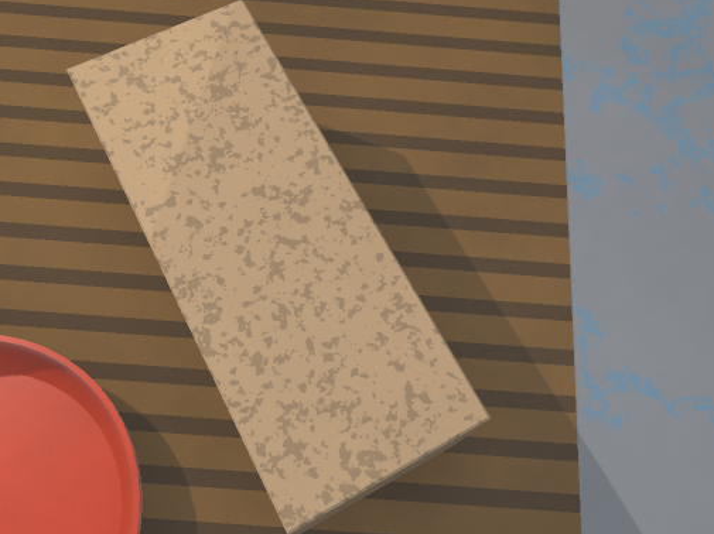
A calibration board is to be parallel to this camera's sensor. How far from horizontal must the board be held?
19 deg
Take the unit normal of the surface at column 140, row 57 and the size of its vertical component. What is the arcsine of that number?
90 deg
